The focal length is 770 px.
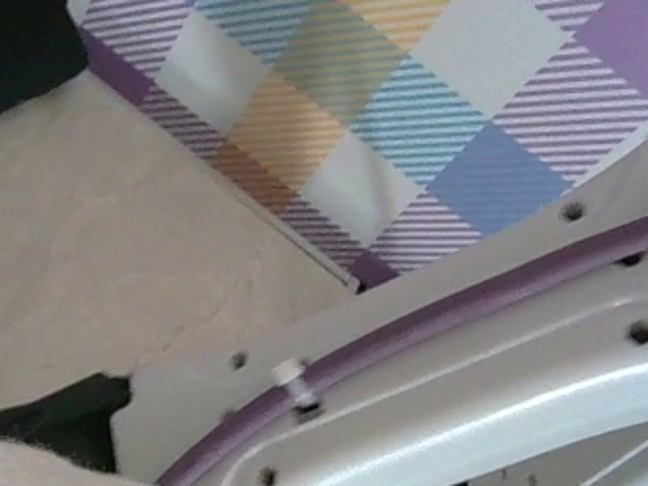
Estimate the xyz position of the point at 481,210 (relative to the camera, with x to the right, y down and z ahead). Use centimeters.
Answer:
(13.8, -2.7, 70.2)

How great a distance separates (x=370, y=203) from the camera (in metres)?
0.734

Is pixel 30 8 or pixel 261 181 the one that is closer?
pixel 30 8

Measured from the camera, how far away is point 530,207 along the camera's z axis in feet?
2.254

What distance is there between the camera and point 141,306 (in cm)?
54.4

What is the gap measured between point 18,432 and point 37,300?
289mm

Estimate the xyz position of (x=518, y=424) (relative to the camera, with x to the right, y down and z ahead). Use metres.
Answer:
(0.047, 0.044, 0.186)

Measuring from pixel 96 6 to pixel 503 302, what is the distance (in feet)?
2.072

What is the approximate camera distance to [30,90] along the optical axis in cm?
58.2

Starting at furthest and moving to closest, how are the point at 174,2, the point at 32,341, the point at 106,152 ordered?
the point at 174,2 > the point at 106,152 > the point at 32,341

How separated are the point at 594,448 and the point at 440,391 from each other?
158 mm

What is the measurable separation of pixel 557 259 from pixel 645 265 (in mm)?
19

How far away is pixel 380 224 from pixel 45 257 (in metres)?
0.332

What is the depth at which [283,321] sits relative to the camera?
0.615 metres

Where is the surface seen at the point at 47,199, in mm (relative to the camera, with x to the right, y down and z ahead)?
(-206, -33, 556)

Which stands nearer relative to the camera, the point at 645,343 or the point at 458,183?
the point at 645,343

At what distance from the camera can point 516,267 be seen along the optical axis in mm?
191

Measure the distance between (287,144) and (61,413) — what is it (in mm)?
527

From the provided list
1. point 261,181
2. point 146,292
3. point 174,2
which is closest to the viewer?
point 146,292

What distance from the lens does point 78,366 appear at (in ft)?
1.586

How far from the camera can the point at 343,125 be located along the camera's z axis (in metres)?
0.700

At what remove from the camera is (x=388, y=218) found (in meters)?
0.736

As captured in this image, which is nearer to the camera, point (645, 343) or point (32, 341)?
point (645, 343)
